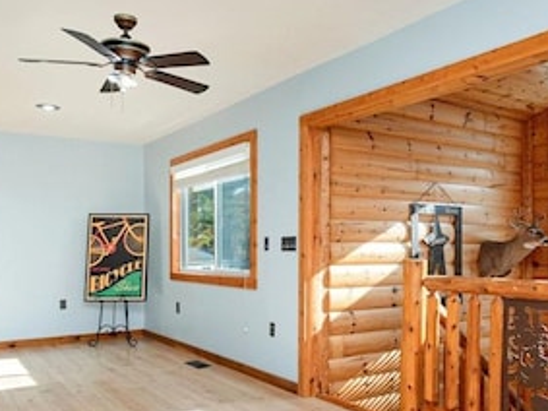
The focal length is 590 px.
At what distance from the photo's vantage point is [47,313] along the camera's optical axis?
6.96m

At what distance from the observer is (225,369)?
5.46 metres

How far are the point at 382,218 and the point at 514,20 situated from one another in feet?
7.67

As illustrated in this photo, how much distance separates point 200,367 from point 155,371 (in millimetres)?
411

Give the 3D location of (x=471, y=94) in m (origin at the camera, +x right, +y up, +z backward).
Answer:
(1.91, 1.06, -5.58)

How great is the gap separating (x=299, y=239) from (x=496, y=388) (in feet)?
6.50

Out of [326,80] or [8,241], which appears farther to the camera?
[8,241]

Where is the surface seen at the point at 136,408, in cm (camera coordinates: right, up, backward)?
(-97, -145, -418)

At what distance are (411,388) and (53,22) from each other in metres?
3.13

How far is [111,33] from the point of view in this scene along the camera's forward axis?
3.84 meters

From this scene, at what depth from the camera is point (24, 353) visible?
6.36 metres

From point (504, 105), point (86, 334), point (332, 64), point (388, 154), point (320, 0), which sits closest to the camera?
point (320, 0)

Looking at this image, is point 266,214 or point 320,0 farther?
point 266,214

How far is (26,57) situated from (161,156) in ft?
9.49

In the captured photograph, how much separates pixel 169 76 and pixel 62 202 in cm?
413

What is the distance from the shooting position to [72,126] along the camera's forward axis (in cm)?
665

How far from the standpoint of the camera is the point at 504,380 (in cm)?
308

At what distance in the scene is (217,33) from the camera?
3829 millimetres

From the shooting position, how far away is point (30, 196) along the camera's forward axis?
22.8ft

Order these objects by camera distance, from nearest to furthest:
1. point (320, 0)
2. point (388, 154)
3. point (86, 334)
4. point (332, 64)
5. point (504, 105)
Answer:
1. point (320, 0)
2. point (332, 64)
3. point (388, 154)
4. point (504, 105)
5. point (86, 334)

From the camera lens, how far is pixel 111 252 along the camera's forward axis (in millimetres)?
6999

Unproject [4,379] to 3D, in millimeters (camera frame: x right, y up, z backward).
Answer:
(-2316, -1512, -5159)

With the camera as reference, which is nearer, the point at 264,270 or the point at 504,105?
the point at 264,270
